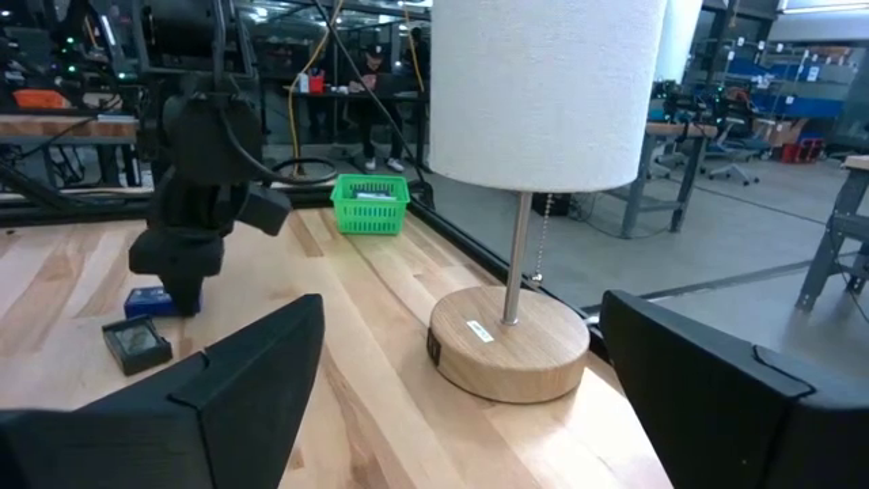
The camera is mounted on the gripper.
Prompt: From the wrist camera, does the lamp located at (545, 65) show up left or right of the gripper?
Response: right

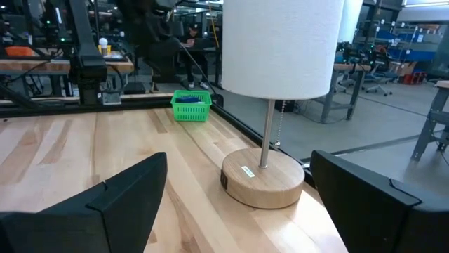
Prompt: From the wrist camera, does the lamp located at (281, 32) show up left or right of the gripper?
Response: right

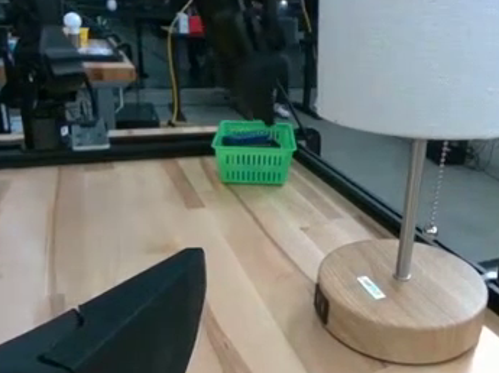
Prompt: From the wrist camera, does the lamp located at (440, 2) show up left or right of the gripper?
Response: right

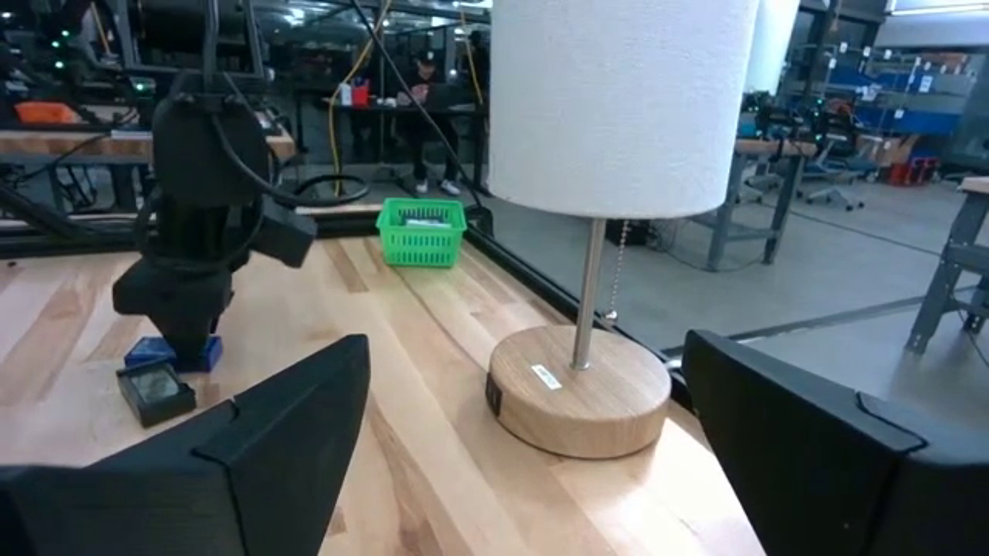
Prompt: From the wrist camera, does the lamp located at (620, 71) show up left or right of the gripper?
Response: right

